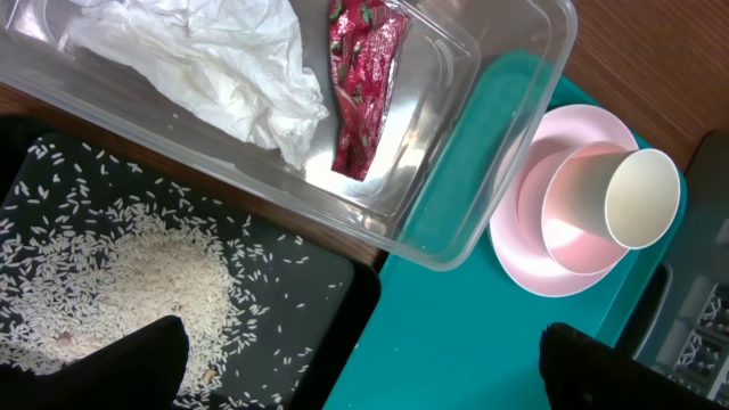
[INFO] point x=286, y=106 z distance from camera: 25.3 centimeters.
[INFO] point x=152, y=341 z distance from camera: 8.0 centimeters.
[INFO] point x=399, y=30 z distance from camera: 25.4 centimeters.
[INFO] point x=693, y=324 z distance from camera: 37.3 centimeters.
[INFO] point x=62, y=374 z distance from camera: 6.3 centimeters.
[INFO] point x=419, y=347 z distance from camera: 35.5 centimeters.
